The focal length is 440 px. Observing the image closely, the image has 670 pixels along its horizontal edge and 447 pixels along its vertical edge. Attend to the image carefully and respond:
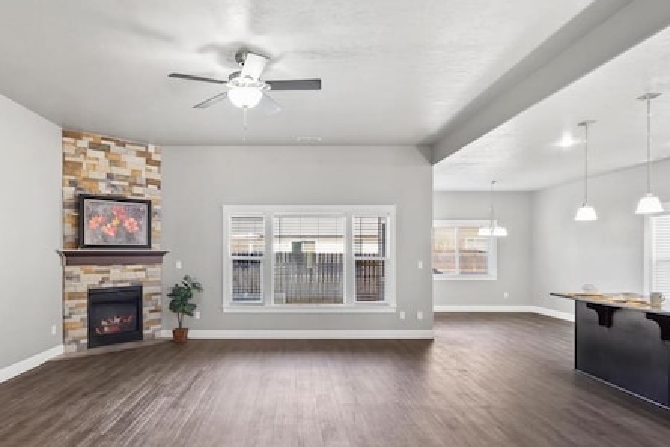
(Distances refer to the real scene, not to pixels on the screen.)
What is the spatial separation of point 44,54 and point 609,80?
15.8ft

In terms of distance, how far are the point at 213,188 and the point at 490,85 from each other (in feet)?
14.0

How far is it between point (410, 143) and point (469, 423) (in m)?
4.60

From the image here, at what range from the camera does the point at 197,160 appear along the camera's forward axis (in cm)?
696

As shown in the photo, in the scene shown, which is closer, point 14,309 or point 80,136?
point 14,309

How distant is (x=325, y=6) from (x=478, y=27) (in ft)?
3.95

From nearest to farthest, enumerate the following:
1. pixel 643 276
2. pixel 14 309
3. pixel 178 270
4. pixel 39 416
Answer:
pixel 39 416, pixel 14 309, pixel 178 270, pixel 643 276

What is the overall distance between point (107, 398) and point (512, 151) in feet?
19.6

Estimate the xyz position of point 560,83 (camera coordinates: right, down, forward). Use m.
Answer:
(1.90, -1.18, 4.08)

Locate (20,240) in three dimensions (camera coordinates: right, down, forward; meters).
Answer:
(-3.71, 0.19, 4.73)

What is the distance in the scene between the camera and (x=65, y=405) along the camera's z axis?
144 inches

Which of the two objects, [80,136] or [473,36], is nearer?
[473,36]

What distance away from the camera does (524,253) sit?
10.9 metres

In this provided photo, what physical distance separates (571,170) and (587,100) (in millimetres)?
4362

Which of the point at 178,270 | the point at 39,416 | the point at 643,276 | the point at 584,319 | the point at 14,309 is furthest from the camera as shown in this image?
the point at 643,276

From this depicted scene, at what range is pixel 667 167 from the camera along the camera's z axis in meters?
7.66

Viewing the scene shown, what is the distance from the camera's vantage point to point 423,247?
733 cm

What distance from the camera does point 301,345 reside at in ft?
21.2

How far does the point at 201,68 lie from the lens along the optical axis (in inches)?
159

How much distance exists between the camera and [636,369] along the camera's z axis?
464cm

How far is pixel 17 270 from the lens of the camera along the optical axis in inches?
183

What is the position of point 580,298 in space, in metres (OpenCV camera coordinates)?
(2.81, 0.89, 5.37)

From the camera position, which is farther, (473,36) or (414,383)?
(414,383)
